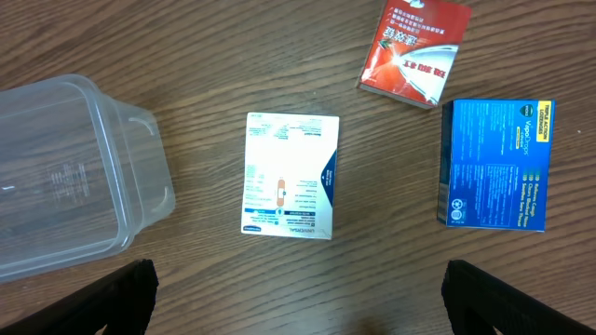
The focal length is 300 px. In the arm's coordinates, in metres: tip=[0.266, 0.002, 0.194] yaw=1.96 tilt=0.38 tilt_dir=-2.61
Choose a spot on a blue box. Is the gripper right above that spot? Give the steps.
Blue box: at (497, 130)
Where the gripper would land: (306, 195)
Error right in the image ≈ 0.163 m
Error up in the image ≈ 0.057 m
Image right, in the arm's axes = (cos(yaw), sin(yaw)) = (cos(1.96), sin(1.96)) = (-0.379, 0.925)
Image up, in the arm's axes = (-sin(yaw), cos(yaw)) = (-0.925, -0.379)
Move = error right × image right + error up × image up = 0.163 × (-0.379, 0.925) + 0.057 × (-0.925, -0.379) = (-0.115, 0.129) m
Goal = tip + move = (0.266, 0.002) + (-0.115, 0.129) = (0.151, 0.131) m
Distance to move = √((-0.115)² + 0.129²) = 0.173 m
Lined up (within 0.02 m)? 0.173 ≥ 0.02, so no
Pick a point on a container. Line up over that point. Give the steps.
Container: at (88, 191)
Where the gripper would land: (306, 195)
Error right in the image ≈ -0.234 m
Error up in the image ≈ -0.004 m
Image right, in the arm's axes = (cos(yaw), sin(yaw)) = (cos(1.96), sin(1.96)) = (-0.379, 0.925)
Image up, in the arm's axes = (-sin(yaw), cos(yaw)) = (-0.925, -0.379)
Move = error right × image right + error up × image up = -0.234 × (-0.379, 0.925) + (-0.004) × (-0.925, -0.379) = (0.092, -0.215) m
Goal = tip + move = (0.266, 0.002) + (0.092, -0.215) = (0.358, -0.213) m
Distance to move = √(0.092² + (-0.215)²) = 0.234 m
Lined up to begin with (within 0.02 m)? 0.234 ≥ 0.02, so no
